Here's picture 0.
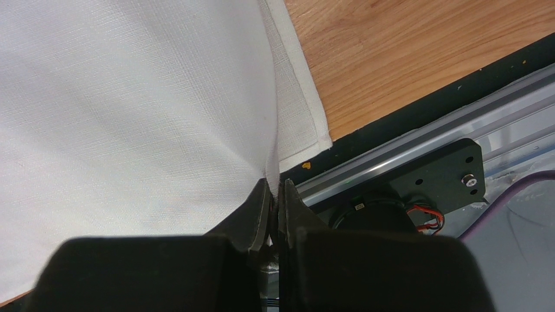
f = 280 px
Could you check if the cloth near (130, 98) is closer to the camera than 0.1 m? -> No.
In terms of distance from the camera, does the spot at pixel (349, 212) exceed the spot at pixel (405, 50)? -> Yes.
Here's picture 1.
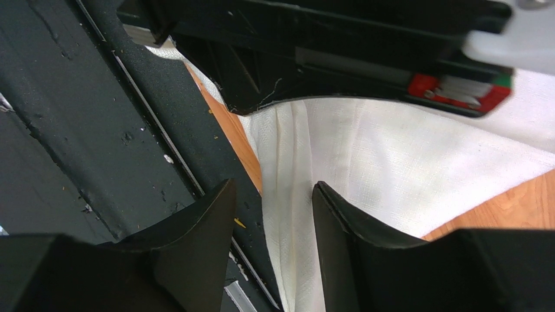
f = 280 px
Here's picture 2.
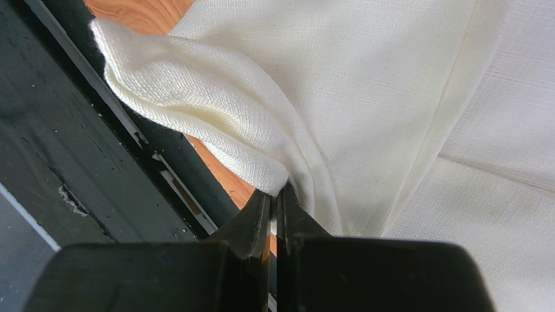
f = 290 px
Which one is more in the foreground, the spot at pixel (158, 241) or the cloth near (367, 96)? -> cloth near (367, 96)
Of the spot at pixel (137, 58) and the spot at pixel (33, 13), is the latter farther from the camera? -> Yes.
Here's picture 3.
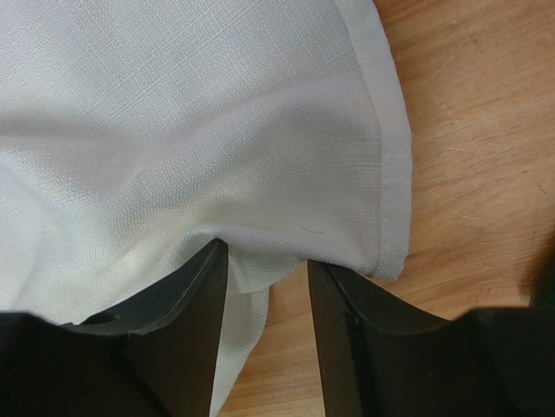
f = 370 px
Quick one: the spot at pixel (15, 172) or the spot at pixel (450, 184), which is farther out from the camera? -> spot at pixel (15, 172)
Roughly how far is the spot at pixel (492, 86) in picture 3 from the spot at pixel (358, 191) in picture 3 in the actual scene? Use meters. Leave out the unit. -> 0.053
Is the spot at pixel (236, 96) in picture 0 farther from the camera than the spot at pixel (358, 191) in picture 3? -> Yes.
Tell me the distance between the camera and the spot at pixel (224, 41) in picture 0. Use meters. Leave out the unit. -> 0.156
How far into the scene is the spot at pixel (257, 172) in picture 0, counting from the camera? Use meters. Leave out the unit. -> 0.213
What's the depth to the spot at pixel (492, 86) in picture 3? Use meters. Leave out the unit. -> 0.114
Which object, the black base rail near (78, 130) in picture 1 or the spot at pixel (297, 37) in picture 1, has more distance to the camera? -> black base rail near (78, 130) in picture 1
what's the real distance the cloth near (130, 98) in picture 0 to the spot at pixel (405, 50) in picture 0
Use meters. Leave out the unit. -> 0.171
